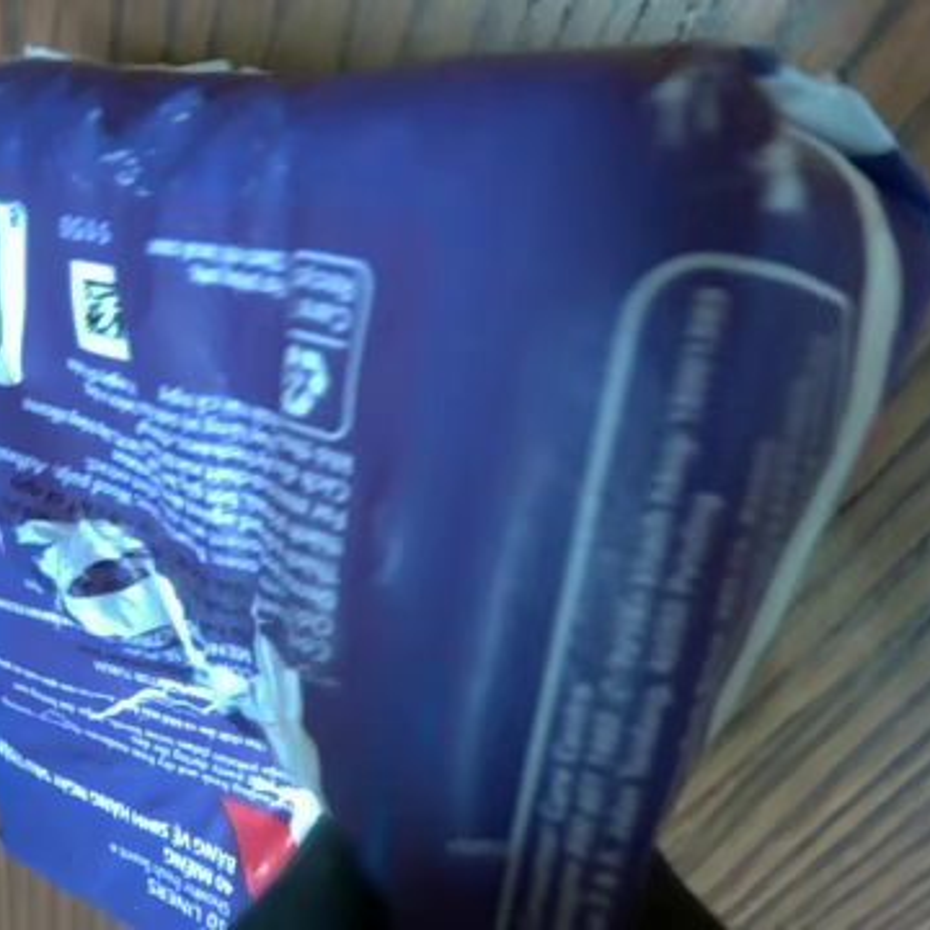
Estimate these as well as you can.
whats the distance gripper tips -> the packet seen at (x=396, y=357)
5.5 cm
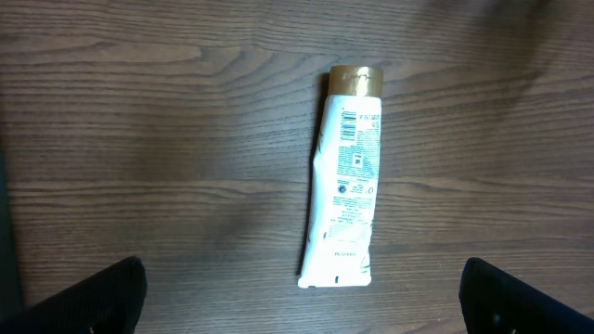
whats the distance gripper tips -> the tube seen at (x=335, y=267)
20.4 cm
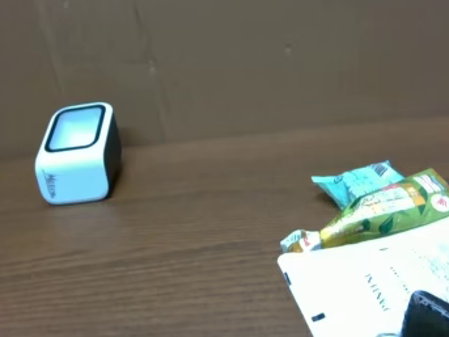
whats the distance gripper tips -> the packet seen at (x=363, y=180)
35.5 cm
